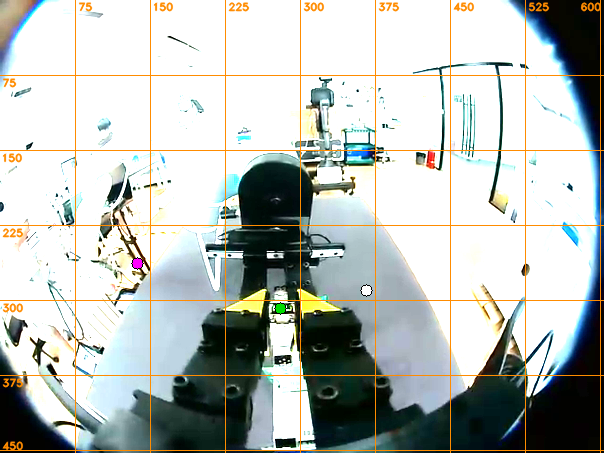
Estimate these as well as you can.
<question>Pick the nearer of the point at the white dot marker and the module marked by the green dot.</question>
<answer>Pretty sure it's the module marked by the green dot.</answer>
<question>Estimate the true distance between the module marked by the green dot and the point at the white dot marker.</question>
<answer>The distance is about 0.30 meters.</answer>
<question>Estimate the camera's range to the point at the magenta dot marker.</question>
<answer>I'd say 1.38 meters.</answer>
